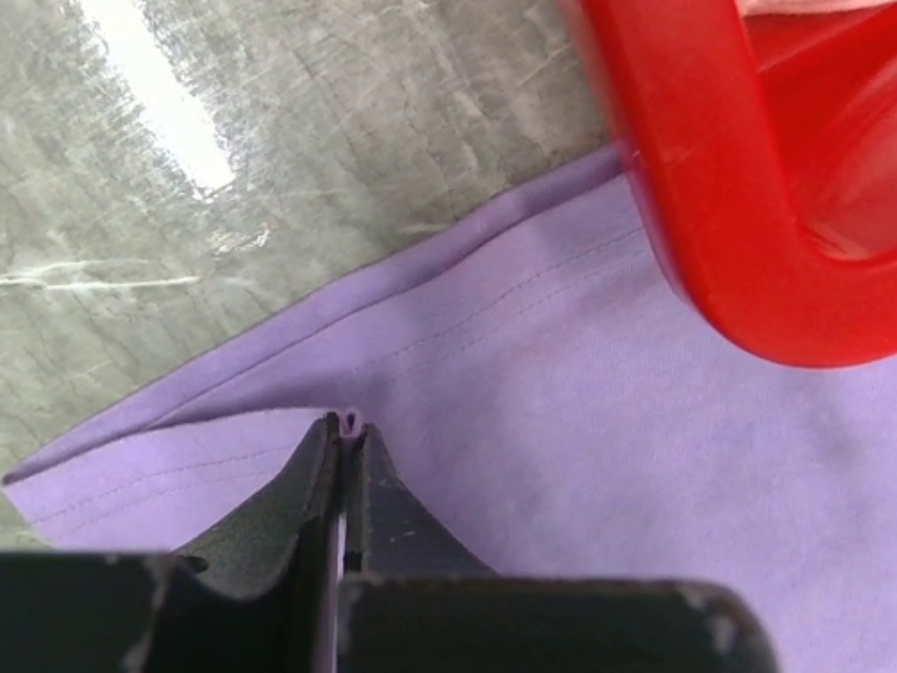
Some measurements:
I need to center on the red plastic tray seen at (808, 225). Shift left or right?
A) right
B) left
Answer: A) right
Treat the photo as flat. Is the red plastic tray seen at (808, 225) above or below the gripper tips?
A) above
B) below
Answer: A) above
